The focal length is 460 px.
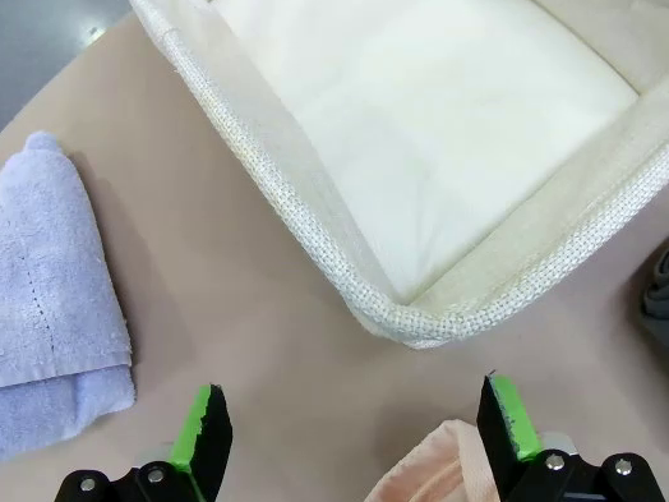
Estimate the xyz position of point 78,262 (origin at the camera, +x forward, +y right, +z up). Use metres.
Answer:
(0.231, -0.143, -0.005)

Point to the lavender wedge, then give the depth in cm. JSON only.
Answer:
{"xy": [23, 302], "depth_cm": 19.3}

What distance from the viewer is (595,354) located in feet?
0.727

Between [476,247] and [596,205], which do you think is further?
[476,247]

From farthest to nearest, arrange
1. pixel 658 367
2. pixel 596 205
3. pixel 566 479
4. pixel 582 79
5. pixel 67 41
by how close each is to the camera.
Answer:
pixel 67 41 → pixel 582 79 → pixel 658 367 → pixel 596 205 → pixel 566 479

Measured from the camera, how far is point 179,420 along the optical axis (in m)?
0.251

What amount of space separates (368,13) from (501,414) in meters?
0.246

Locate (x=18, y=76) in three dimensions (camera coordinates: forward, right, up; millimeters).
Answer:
(1485, -1292, 727)

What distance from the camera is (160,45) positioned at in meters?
0.143

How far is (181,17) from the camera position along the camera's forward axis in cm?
17.9

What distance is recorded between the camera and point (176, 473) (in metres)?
0.093

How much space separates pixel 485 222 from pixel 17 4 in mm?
2381

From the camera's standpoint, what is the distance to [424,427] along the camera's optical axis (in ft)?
0.756

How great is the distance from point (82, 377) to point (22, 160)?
146 mm

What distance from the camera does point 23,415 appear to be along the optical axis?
0.178 m

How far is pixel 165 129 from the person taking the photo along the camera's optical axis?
279mm

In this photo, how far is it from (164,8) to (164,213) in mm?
139

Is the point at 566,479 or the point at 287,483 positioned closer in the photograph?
the point at 566,479
